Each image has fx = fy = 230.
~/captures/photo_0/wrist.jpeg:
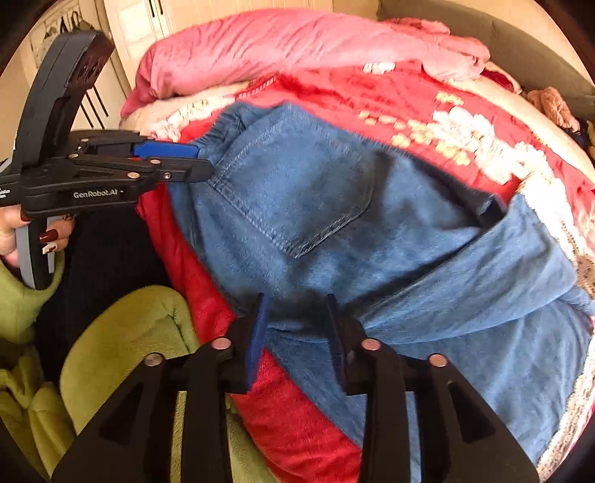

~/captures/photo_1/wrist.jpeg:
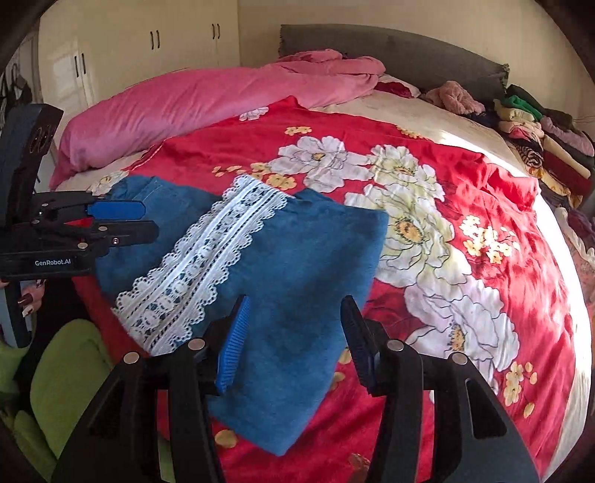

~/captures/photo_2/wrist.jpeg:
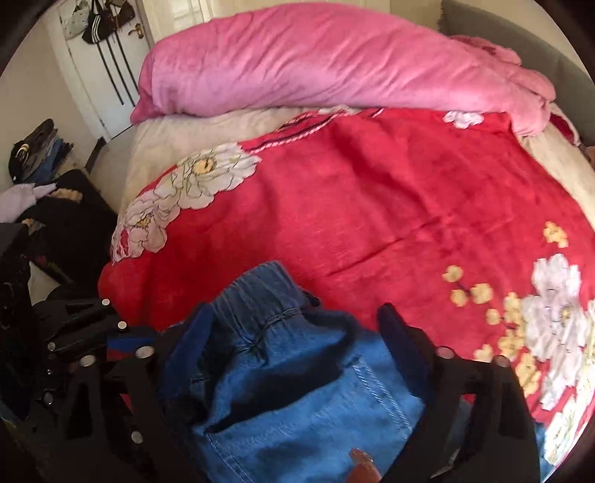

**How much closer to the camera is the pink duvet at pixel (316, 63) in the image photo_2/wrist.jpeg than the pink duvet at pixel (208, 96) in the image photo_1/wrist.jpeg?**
0.239 metres

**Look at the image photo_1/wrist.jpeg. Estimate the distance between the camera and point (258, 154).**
0.368 metres

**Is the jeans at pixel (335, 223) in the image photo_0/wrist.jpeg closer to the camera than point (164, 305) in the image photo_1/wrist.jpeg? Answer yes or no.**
yes

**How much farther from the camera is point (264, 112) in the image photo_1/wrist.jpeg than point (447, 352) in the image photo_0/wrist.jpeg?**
0.480 metres

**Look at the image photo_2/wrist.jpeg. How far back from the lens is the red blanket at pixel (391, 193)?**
0.204 metres

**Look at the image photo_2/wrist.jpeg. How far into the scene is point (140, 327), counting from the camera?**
0.127 metres

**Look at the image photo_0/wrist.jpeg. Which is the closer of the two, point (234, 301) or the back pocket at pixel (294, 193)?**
point (234, 301)

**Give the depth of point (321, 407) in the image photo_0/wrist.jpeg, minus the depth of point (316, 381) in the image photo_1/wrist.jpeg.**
-0.036 metres

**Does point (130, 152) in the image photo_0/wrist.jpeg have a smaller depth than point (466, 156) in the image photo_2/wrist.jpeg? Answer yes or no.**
yes

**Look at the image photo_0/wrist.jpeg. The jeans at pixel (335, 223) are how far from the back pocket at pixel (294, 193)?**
0.041 metres

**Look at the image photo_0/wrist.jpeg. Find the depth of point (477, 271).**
0.108 metres

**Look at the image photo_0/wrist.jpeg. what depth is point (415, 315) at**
0.109 metres

